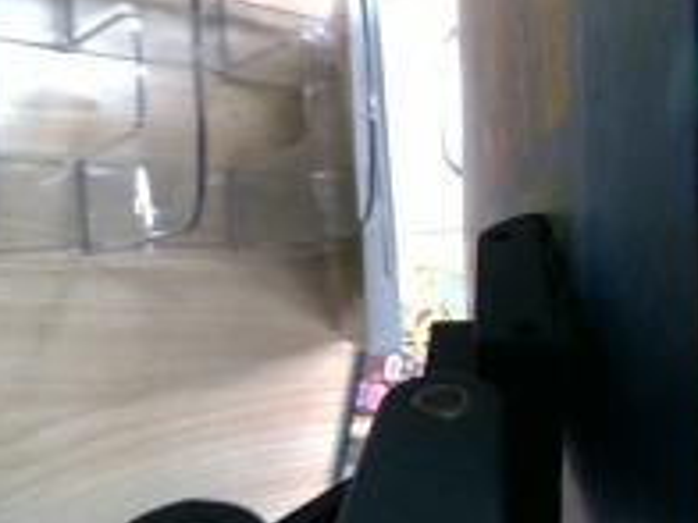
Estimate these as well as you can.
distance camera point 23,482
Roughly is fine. 39 cm
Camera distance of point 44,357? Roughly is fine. 40 cm
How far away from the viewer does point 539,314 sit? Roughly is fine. 9 cm
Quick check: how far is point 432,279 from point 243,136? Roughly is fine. 16 cm
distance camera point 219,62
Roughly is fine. 45 cm
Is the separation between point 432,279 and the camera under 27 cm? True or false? False
